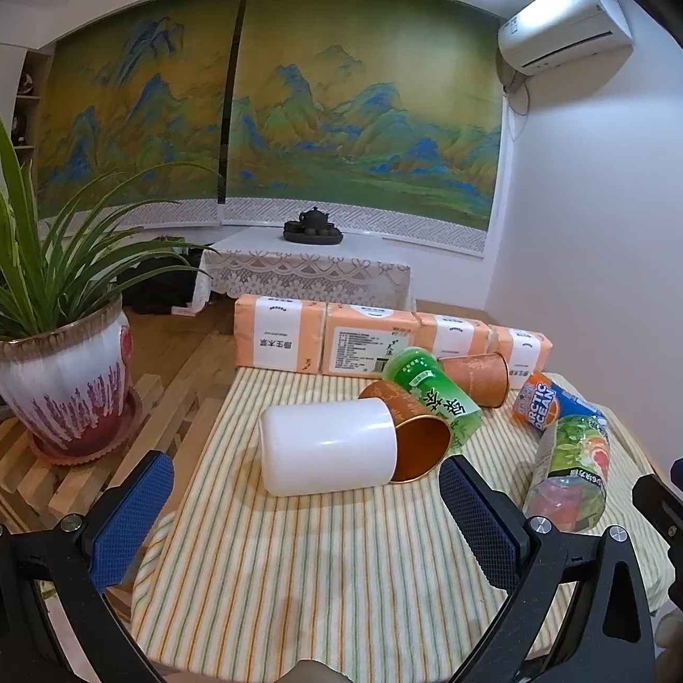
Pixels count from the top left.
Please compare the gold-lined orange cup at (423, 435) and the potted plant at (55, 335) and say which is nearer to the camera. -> The potted plant
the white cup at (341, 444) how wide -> 69 mm
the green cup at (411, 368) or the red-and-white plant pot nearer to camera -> The red-and-white plant pot
